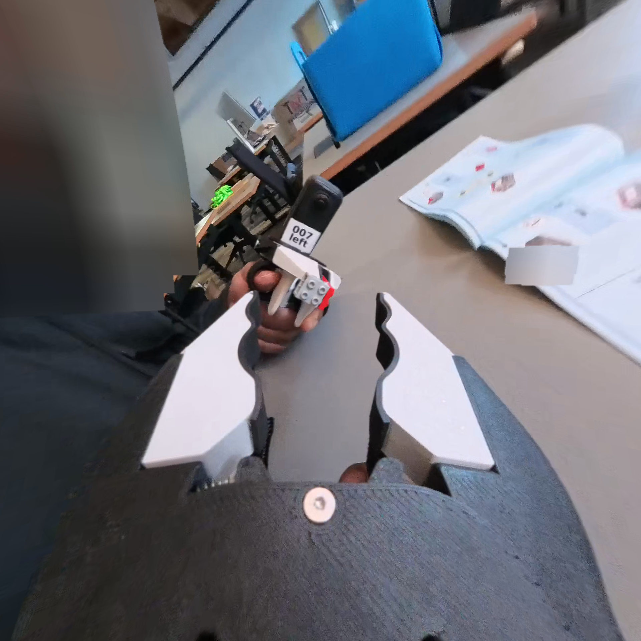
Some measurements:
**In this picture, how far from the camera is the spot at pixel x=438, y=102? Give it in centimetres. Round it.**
84

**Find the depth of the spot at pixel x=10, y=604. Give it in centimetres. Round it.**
14

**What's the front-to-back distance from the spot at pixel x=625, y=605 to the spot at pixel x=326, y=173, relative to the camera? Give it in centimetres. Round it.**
83

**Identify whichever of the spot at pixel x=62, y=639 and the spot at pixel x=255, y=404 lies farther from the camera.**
spot at pixel x=255, y=404

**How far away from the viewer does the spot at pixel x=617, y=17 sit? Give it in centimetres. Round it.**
36

